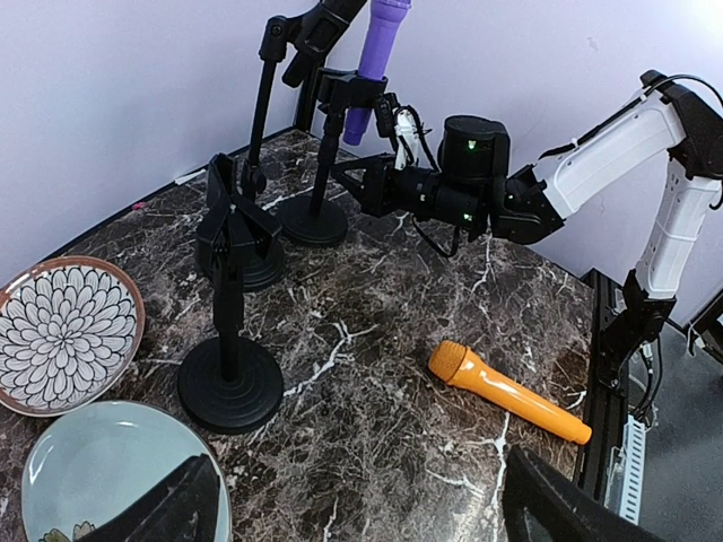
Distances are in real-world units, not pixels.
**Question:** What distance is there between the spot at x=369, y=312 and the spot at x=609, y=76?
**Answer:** approx. 57.1 cm

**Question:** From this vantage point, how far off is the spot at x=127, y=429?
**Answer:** approx. 29.6 cm

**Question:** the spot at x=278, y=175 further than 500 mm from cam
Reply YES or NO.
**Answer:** YES

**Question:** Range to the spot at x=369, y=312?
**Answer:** approx. 48.6 cm

